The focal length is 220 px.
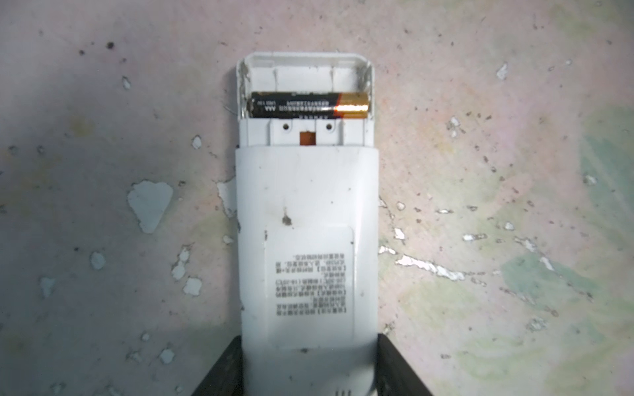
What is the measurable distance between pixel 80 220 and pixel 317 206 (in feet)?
0.330

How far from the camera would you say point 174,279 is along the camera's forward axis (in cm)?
9.7

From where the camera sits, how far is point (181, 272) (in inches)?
3.80

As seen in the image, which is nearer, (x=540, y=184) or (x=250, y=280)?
(x=250, y=280)

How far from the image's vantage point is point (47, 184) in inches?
3.65

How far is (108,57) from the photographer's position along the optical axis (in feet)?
0.301

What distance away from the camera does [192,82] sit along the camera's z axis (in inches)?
3.68

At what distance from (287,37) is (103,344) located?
5.77 inches

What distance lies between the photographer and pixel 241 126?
0.082 meters

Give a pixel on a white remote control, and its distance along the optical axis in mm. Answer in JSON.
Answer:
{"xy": [307, 212], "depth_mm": 80}

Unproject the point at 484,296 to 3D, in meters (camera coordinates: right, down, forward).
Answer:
(0.082, 0.035, 0.103)

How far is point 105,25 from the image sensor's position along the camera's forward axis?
0.299 ft

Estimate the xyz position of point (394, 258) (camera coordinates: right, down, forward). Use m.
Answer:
(0.039, 0.018, 0.100)

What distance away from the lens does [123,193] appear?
0.094 metres

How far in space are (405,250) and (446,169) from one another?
0.127ft

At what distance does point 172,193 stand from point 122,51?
57 mm
